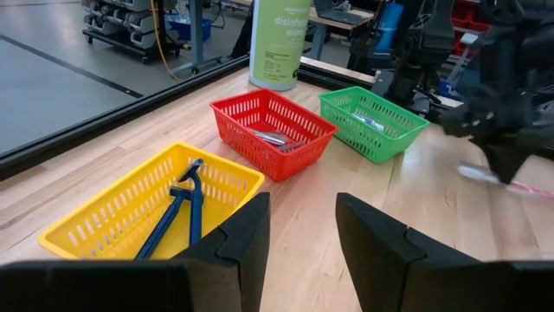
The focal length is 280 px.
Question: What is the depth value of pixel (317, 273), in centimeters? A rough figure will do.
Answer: 27 centimeters

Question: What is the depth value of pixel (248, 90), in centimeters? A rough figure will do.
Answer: 58 centimeters

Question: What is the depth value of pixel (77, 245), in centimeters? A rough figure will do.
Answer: 22 centimeters

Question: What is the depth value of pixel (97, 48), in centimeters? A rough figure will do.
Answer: 289 centimeters

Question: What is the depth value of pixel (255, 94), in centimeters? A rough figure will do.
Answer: 45 centimeters

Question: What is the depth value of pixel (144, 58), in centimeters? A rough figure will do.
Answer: 272 centimeters

